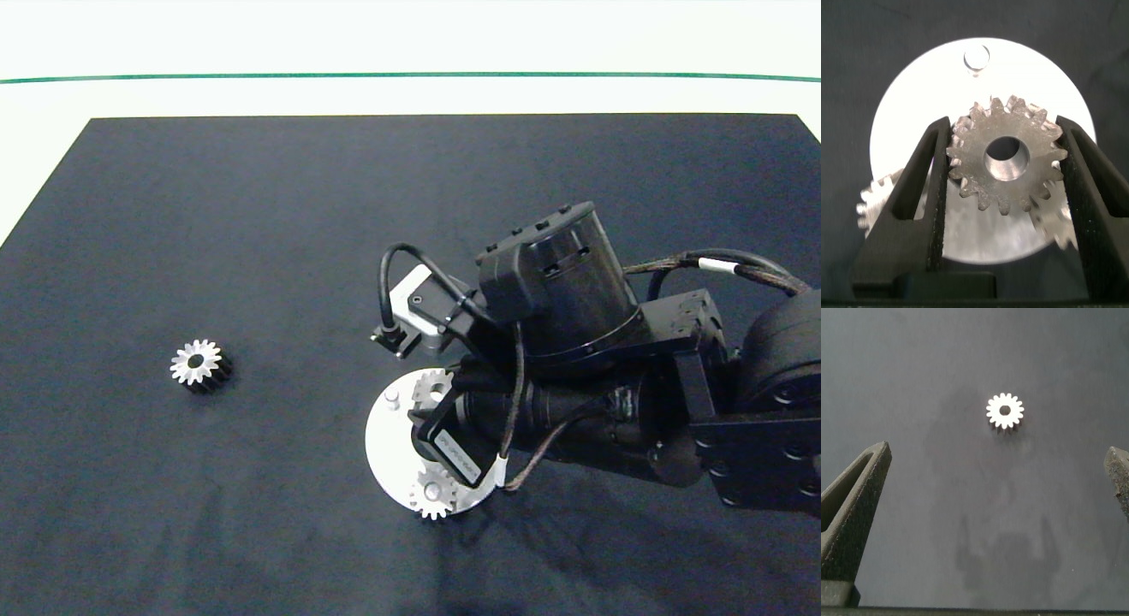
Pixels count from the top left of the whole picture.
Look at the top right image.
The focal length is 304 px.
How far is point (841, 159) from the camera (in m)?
0.197
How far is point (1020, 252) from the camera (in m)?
0.190
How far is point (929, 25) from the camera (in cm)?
18.7
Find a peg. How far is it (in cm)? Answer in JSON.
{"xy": [976, 60], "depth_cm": 15.4}
